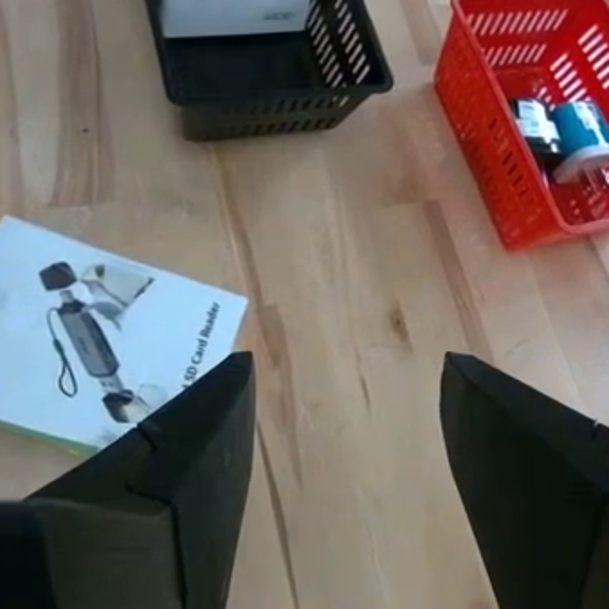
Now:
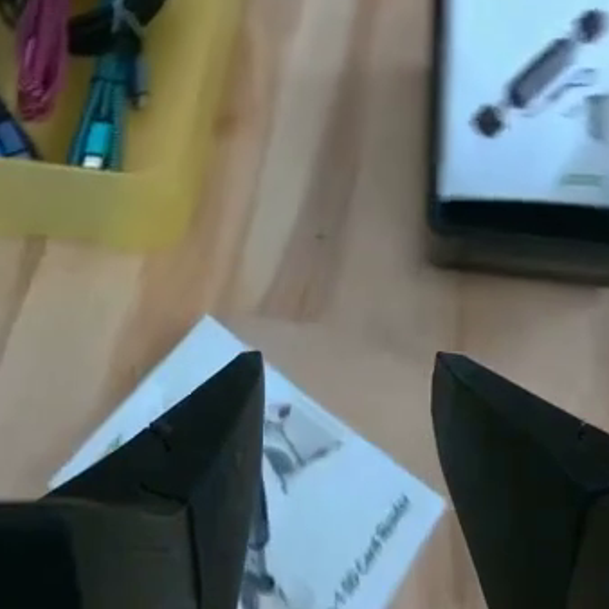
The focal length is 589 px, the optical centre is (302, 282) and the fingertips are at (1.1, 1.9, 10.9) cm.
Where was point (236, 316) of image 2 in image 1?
[32, 210]
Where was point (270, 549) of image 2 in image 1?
[120, 371]
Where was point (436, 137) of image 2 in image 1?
out of view
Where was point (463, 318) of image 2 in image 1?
[227, 175]
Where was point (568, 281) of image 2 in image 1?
[299, 130]
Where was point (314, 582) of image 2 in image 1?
[163, 383]
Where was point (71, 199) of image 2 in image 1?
out of view
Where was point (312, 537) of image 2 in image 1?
[150, 352]
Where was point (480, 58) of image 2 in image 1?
out of view
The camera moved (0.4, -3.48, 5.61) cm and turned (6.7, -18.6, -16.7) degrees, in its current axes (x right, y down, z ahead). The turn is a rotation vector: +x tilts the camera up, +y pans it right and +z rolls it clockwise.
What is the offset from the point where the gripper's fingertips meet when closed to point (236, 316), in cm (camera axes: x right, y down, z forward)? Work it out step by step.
Match in image 1: (32, 210)
Lens distortion: small
Without the rotation = (32, 210) rotated by (-6.7, 18.6, 16.7) degrees = (258, 241)
Disparity in y = 241 - 316 = -75 px
Pixels from centre = 241 - 282 = -41 px
Depth = (focal length × move down - pixels from centre × move ahead) / disparity = (589 × (-3.48) - (-41) × 5.61) / (-75) = (-2049.72 - (-230.01)) / (-75) = -1819.71 / (-75) = 24.3 cm
Right of the camera = (x - centre x) × depth / focal length = (236 - 302) × 24.3 / 589 = -2.7 cm
Down from the camera = (y - centre y) × depth / focal length = (316 - 282) × 24.3 / 589 = 1.4 cm
From the fingertips = (right, down, depth) - fingertips = (-2.7, 1.4, 24.3) - (1.1, 1.9, 10.9) = (-3.8, -0.5, 13.4) cm
Between the fingers? no
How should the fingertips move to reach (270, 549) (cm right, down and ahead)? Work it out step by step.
Match in image 1: (120, 371)
Lens distortion: small
Without the rotation = (120, 371) rotated by (-6.7, 18.6, 16.7) degrees = (286, 409)
Disparity in y = 409 - 549 = -140 px
Pixels from centre = 409 - 282 = 127 px
Depth = (focal length × move down - pixels from centre × move ahead) / disparity = (589 × (-3.48) - 127 × 5.61) / (-140) = (-2049.72 - 712.47) / (-140) = -2762.19 / (-140) = 19.7 cm
Right of the camera = (x - centre x) × depth / focal length = (270 - 302) × 19.7 / 589 = -1.1 cm
Down from the camera = (y - centre y) × depth / focal length = (549 - 282) × 19.7 / 589 = 8.9 cm
From the fingertips = (right, down, depth) - fingertips = (-1.1, 8.9, 19.7) - (1.1, 1.9, 10.9) = (-2.2, 7.0, 8.8) cm
Between the fingers? no
